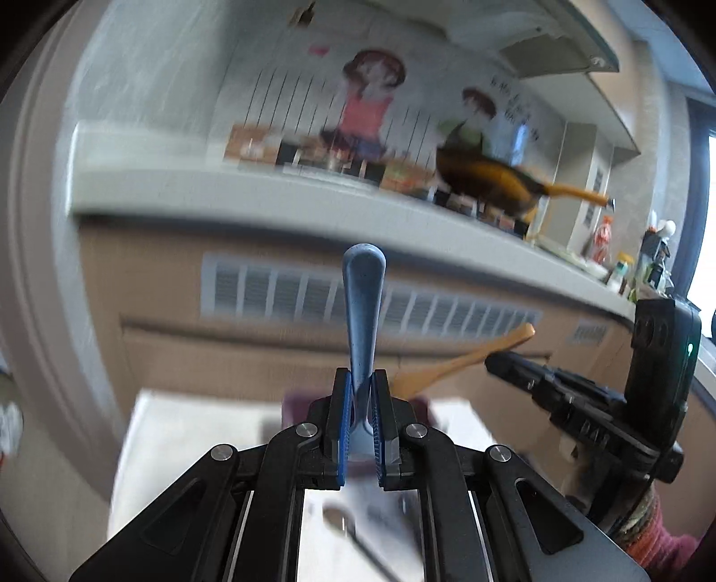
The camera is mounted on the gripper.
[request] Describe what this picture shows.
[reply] A black gripper holds a blue-grey utensil upright in a kitchen, with a white surface below, a pan on the counter behind, and another black gripper device on the right near a wooden utensil.
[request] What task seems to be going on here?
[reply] Kitchen utensils seem to be being picked up or sorted with handheld grippers.
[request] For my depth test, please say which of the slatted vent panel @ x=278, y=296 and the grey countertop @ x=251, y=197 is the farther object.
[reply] slatted vent panel
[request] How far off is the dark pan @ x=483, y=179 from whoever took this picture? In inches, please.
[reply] 20.3
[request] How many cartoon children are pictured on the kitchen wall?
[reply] There are two cartoon children on the wall.
